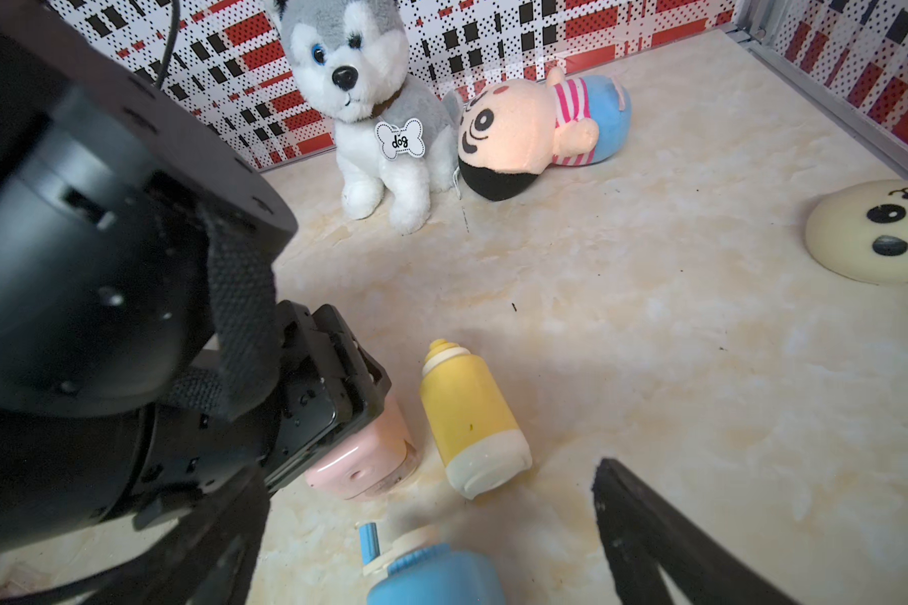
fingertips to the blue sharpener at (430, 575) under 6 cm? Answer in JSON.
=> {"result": false}
